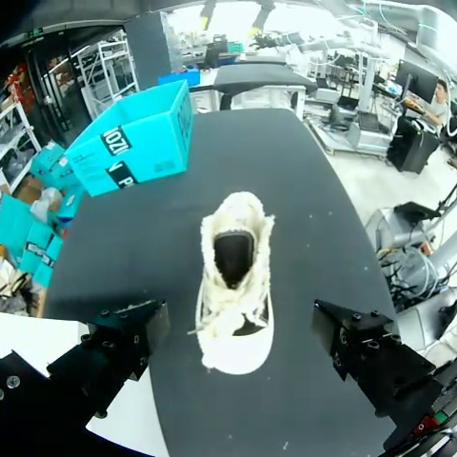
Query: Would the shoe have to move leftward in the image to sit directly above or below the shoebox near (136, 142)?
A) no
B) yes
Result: B) yes
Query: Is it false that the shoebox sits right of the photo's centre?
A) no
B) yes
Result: B) yes
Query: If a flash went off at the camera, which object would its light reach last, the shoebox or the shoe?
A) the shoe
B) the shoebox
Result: B) the shoebox
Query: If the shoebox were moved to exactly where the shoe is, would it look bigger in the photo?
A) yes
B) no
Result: A) yes
